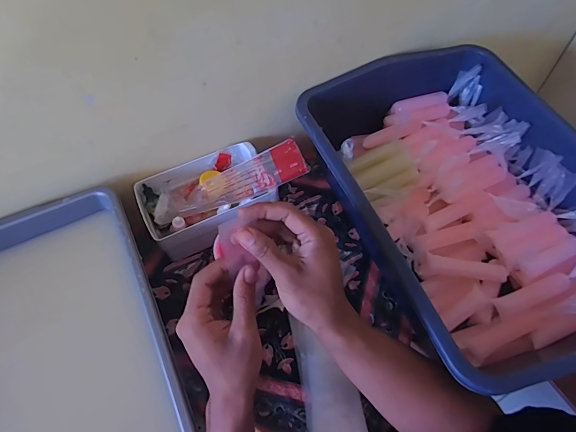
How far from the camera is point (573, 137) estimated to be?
1.786ft

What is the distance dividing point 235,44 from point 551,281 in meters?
0.525

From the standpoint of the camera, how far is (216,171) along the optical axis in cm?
60.1

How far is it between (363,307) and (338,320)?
0.701 feet

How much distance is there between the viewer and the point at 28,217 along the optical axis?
0.507 meters

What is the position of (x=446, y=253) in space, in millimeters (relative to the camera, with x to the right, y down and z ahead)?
(245, 58, 586)

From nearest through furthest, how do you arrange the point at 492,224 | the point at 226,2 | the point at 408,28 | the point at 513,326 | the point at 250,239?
the point at 250,239, the point at 226,2, the point at 513,326, the point at 492,224, the point at 408,28

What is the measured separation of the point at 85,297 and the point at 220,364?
0.856 feet

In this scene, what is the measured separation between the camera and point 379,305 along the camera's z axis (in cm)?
56.1

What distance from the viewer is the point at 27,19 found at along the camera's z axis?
0.368 metres

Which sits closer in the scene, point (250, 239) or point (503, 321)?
point (250, 239)

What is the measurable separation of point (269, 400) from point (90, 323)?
25.3 cm

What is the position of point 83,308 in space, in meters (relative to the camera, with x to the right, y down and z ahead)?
(-0.267, 0.121, 0.496)

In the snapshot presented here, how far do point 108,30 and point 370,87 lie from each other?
402mm

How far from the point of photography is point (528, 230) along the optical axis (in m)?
0.545

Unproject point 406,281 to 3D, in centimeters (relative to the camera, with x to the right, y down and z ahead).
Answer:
(13.4, 7.4, 42.9)

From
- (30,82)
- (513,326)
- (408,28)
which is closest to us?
(30,82)

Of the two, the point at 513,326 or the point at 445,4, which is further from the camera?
the point at 445,4

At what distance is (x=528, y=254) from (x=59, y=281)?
2.065 ft

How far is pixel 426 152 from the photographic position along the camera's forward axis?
1.985 ft

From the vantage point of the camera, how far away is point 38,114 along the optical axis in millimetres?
441

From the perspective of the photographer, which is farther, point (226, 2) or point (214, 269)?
point (226, 2)

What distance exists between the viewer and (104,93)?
1.503 ft
